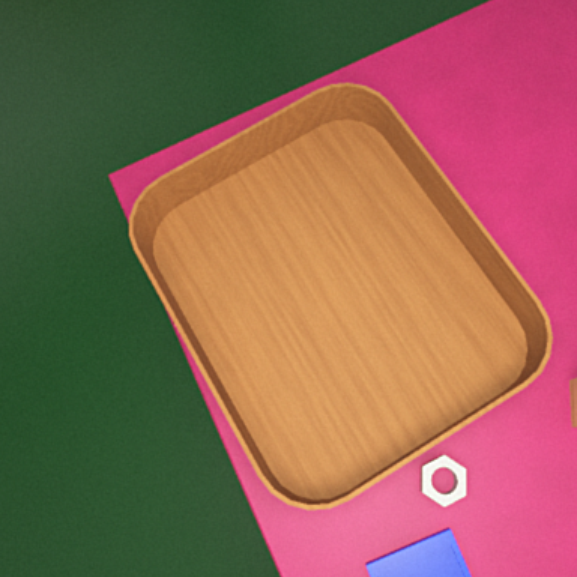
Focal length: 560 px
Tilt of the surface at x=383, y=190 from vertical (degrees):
90 degrees
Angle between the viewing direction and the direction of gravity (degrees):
18 degrees
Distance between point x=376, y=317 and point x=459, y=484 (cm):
17.5 cm
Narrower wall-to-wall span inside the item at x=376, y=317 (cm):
28.5 cm
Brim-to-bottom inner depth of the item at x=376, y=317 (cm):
5.9 cm
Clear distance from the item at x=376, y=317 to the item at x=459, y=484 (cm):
1.3 cm
